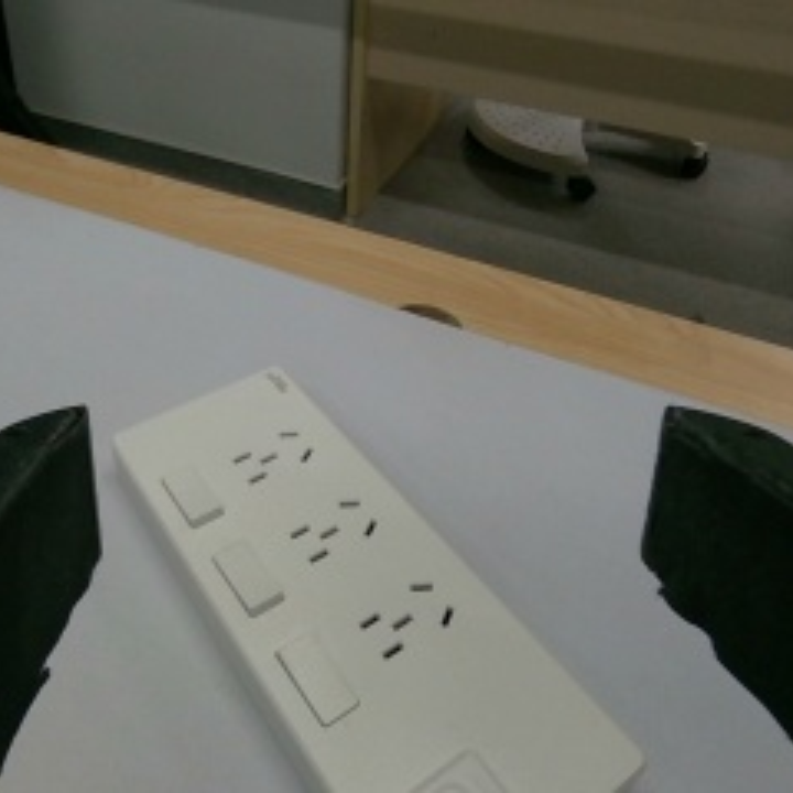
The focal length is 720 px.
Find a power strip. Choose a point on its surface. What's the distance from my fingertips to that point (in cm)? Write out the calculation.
Where the fingertips would meet: at (362, 438), depth ≈ 11.2 cm
Power strip: at (351, 586), depth ≈ 25.3 cm
Forward = object depth − fingertip depth = 25.3 − 11.2 = 14.1 cm
Right of the fingertips ≈ 0.7 cm
Down from the fingertips ≈ 6.1 cm
Straight-line distance = √(forward² + right² + down²) = √(14.1² + 0.7² + 6.1²) = 15.4 cm
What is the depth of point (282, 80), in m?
1.535
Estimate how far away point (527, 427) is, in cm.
34.2
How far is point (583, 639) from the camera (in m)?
0.265
